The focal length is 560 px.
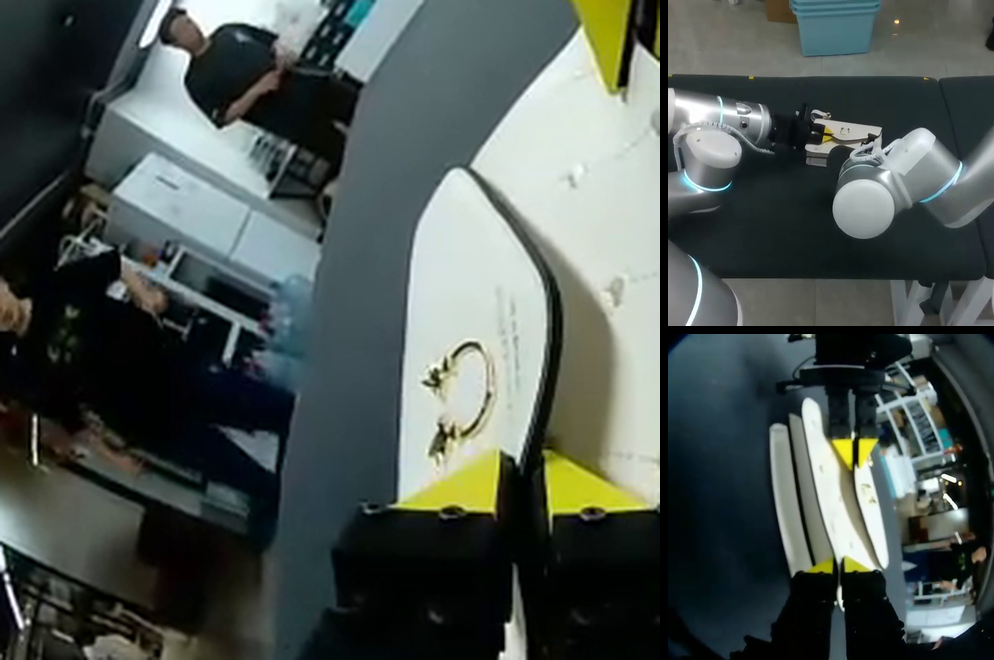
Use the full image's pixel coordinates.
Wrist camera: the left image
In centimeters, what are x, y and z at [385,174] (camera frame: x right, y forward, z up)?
(5.9, 61.7, 17.6)

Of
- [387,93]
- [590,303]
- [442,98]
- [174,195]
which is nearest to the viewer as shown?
[590,303]

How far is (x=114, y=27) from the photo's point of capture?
5008mm

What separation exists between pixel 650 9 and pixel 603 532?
12.8cm

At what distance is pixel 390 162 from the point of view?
0.62 meters

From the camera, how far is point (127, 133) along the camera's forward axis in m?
5.40

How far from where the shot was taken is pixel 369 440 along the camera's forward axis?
33.7cm

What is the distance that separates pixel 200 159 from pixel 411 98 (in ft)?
16.84

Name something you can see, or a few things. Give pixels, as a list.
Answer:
- gold clasp (456, 401)

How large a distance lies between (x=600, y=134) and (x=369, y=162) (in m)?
0.65

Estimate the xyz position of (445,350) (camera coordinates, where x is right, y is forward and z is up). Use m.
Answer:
(0.036, 0.174, -0.007)

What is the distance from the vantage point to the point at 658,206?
0.366 ft

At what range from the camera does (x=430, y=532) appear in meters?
0.09

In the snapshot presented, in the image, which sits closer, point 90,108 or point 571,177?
point 571,177

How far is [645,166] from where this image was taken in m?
0.12

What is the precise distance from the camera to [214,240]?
16.178 ft

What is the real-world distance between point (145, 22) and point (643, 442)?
6344mm

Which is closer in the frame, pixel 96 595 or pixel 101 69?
pixel 96 595
